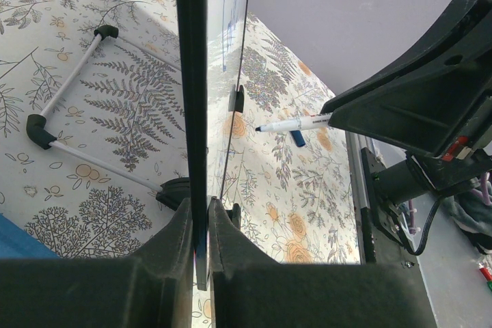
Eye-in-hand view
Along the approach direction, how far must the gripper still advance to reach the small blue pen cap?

around 22.2cm

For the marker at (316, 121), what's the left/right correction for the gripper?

8.4cm right

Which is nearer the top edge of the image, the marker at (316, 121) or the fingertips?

the marker at (316, 121)

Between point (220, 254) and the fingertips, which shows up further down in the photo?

point (220, 254)

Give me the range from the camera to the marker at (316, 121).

around 21.8cm

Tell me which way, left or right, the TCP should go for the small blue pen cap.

right

